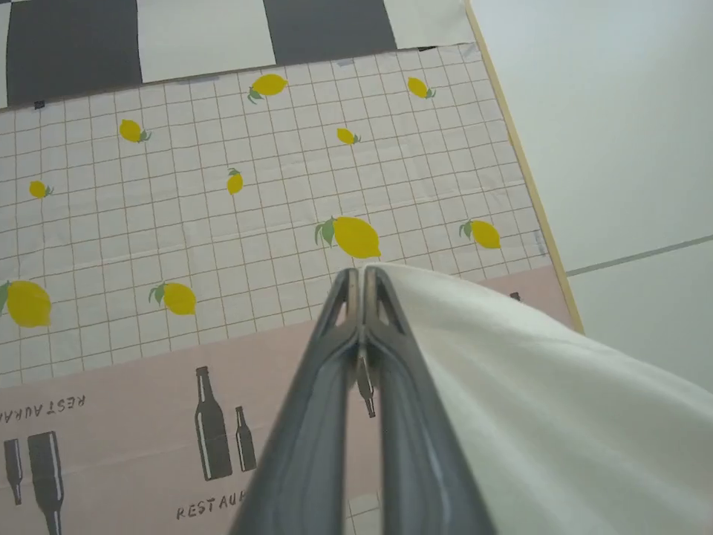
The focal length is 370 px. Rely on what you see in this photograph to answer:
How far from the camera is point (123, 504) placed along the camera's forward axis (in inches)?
23.27

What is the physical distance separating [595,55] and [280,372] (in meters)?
1.180

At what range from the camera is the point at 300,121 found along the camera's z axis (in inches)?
30.58

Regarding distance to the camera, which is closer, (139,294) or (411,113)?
(139,294)

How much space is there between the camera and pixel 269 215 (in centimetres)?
72.8

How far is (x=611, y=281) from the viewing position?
2.944 ft

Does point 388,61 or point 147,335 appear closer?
point 147,335

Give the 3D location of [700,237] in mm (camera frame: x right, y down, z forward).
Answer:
(906, -79, 941)

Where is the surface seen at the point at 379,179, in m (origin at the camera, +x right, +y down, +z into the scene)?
(0.050, -0.191, 0.775)

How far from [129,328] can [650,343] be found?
115.3 centimetres

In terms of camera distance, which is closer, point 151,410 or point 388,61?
point 151,410

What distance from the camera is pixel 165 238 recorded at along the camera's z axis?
27.26 inches

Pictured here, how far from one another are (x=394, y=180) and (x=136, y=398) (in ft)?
2.129

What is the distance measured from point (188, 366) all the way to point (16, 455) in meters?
0.326

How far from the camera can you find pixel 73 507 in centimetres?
58.4

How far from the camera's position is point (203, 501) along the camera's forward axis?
1.972 feet

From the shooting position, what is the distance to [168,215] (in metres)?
0.702

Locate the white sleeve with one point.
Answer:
(577, 415)
